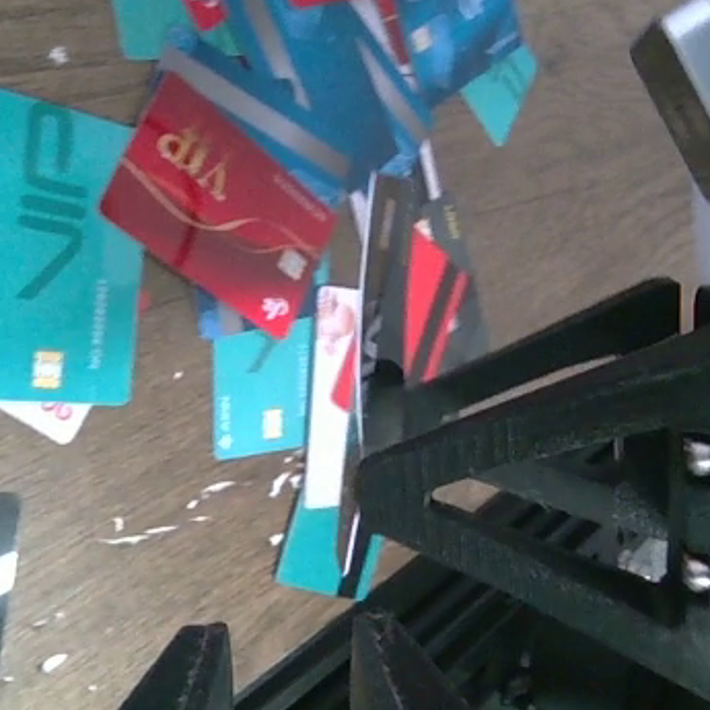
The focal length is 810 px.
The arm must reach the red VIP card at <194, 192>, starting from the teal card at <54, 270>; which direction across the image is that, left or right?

right

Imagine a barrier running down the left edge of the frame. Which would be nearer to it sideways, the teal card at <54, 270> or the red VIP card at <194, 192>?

the teal card

